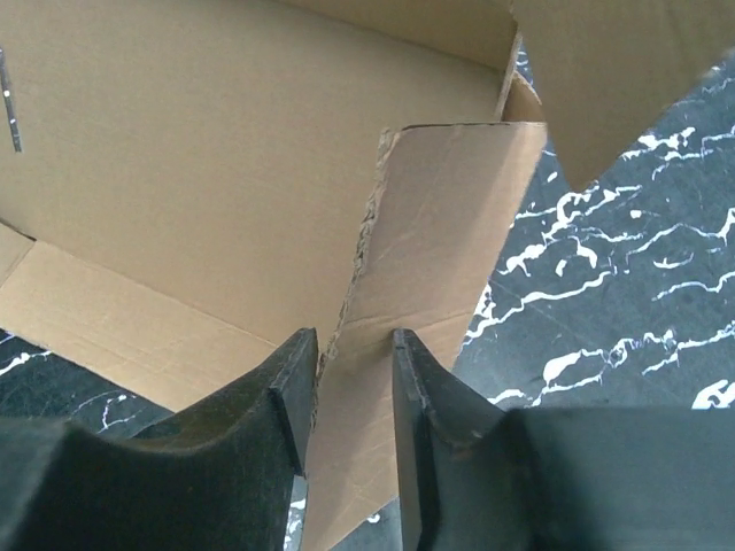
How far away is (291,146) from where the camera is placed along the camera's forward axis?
8.34 inches

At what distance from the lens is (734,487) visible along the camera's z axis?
3.0 cm

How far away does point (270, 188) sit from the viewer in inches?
8.85

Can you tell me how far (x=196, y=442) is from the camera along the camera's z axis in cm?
6.7

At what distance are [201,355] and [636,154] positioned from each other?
1.043 ft

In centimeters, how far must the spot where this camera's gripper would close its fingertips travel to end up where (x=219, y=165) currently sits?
12.3

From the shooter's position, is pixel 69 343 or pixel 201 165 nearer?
pixel 201 165

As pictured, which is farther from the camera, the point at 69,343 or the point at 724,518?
the point at 69,343

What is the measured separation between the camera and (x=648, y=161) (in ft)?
1.130

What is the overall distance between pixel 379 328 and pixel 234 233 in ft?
0.434

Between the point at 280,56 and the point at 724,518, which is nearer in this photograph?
the point at 724,518

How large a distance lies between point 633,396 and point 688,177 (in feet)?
0.542

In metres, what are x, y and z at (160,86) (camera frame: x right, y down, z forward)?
(-0.092, -0.083, 0.221)

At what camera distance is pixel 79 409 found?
0.288 m

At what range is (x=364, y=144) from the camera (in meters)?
0.199

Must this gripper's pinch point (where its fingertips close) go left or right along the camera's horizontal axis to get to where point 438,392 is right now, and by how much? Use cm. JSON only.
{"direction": "right", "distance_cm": 1.8}

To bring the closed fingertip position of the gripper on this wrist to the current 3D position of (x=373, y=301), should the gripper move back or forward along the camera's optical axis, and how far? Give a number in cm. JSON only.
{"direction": "back", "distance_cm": 2.0}

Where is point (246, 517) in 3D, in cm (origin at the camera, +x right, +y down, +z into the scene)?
(-1.7, 3.4, 6.9)

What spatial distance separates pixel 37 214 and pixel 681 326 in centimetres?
38.4

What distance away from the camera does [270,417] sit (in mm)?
89

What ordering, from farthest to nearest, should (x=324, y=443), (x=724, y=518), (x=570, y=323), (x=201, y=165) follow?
(x=570, y=323) → (x=201, y=165) → (x=324, y=443) → (x=724, y=518)

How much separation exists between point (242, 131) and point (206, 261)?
2.95 inches

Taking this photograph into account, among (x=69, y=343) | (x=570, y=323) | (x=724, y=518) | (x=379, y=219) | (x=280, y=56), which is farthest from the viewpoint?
(x=570, y=323)

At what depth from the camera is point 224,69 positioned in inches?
8.15

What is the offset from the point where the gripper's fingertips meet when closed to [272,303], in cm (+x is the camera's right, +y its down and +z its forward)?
(-4.4, -0.5, 10.7)

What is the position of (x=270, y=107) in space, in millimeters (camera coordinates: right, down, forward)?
(-40, -70, 207)

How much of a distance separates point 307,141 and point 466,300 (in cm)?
10.1
